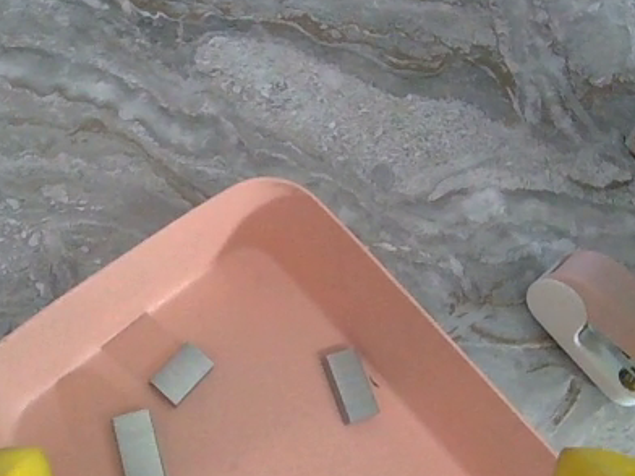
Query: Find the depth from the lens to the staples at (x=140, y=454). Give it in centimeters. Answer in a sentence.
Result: The staples at (x=140, y=454) have a depth from the camera of 20.3 cm.
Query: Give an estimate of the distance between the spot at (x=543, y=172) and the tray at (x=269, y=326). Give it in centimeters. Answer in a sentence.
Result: The distance from the spot at (x=543, y=172) to the tray at (x=269, y=326) is 16.4 cm.
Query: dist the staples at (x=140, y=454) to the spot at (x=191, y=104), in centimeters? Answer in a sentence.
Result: Taking depth into account, the staples at (x=140, y=454) and the spot at (x=191, y=104) are 14.7 cm apart.
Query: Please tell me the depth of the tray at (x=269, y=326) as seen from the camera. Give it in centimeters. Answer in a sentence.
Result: The tray at (x=269, y=326) is at a depth of 23.8 cm.
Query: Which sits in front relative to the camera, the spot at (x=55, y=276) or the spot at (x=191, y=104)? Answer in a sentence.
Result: Looking at the spot at (x=55, y=276) and the spot at (x=191, y=104), what sits nearer the lens is the spot at (x=55, y=276).
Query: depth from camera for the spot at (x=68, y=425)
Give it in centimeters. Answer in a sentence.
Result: The depth of the spot at (x=68, y=425) is 20.4 cm.
